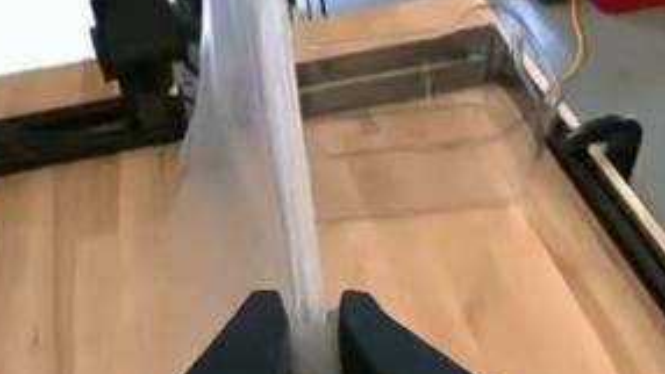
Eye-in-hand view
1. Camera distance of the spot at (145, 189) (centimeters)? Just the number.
71.7
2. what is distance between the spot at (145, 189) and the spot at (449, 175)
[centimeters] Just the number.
28.9
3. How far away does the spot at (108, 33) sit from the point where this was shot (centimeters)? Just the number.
66.1
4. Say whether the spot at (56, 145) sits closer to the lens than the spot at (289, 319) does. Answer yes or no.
No
